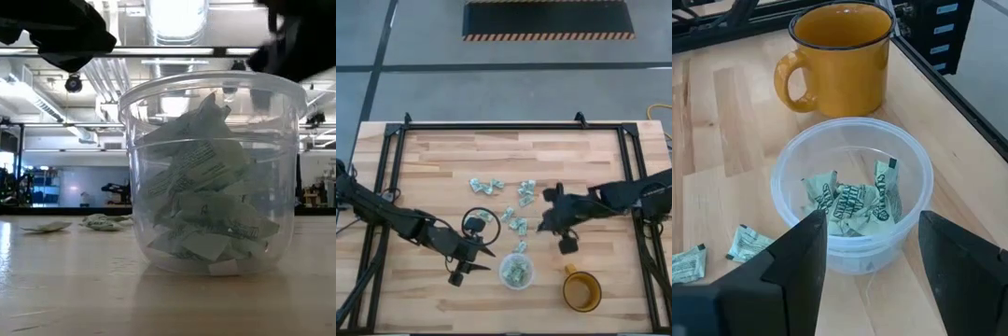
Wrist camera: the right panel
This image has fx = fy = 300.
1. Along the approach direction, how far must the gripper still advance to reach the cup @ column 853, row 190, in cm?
10.0 centimeters
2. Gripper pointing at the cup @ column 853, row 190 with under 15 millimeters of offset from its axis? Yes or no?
no
